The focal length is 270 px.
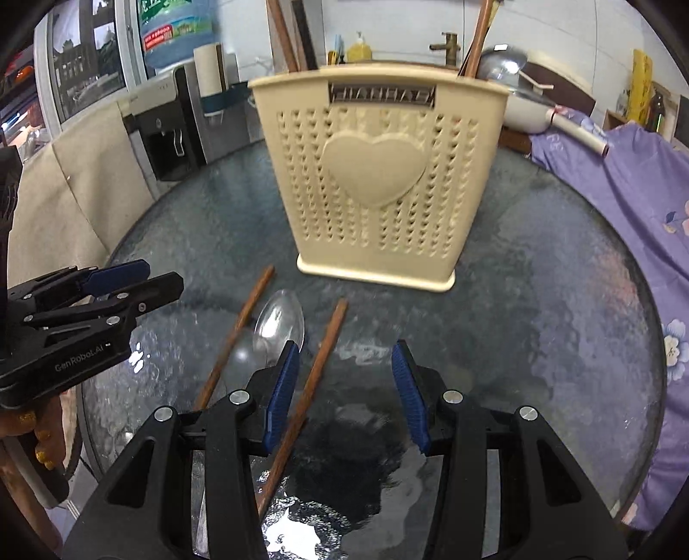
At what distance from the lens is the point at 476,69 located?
0.12 metres

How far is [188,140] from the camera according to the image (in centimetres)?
63.9

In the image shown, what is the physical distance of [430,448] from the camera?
6.0cm

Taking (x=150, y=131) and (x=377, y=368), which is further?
(x=150, y=131)

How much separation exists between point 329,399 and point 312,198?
0.13 meters

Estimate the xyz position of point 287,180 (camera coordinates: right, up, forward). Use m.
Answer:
(-0.037, 0.062, 0.159)

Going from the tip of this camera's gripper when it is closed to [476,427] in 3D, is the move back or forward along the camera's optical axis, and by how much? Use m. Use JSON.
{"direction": "back", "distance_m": 0.070}

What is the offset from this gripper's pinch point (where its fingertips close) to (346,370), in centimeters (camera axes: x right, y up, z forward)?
(0.0, -2.4, 3.6)

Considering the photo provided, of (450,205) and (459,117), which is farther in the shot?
(450,205)

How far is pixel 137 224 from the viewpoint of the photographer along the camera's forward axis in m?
0.32

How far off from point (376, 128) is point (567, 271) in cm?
24.8

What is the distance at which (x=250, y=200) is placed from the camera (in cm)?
31.7

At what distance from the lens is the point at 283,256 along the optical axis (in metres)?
0.24

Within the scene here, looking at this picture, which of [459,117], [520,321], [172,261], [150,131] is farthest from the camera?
[150,131]

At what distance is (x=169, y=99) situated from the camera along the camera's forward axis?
0.52 metres

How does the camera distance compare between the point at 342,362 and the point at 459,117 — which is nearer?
the point at 459,117

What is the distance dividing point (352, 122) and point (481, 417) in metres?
0.14

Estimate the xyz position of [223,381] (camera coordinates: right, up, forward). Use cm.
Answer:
(-8.2, -7.1, 15.8)

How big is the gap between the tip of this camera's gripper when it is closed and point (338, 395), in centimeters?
4.4

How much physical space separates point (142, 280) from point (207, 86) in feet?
2.34

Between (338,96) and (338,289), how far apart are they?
141 millimetres

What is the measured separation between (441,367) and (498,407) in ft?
0.17

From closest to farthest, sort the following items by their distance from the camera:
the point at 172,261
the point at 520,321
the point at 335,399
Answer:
the point at 335,399 → the point at 520,321 → the point at 172,261

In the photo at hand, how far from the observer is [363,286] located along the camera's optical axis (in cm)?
21.2

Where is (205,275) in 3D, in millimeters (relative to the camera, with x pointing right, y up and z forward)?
(-133, 2, 230)

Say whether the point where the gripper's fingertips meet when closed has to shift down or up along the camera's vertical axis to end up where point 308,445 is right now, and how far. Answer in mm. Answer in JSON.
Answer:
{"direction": "down", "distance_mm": 62}

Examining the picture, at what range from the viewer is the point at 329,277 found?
0.722 feet
